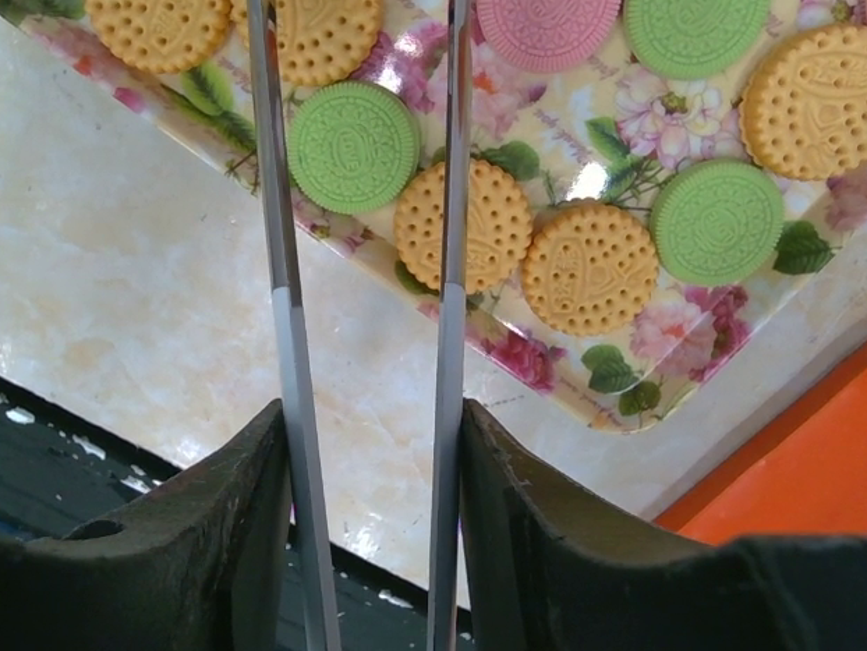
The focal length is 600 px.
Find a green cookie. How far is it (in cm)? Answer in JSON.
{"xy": [356, 128], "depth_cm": 20.2}
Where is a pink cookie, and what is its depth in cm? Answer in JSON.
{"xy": [544, 24], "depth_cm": 19.0}
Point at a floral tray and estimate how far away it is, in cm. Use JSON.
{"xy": [593, 131], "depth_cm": 20.6}
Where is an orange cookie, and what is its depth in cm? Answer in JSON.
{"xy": [499, 222], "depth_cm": 20.8}
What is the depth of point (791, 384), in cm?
24.1
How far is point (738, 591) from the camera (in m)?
0.032
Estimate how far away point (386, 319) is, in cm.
23.9
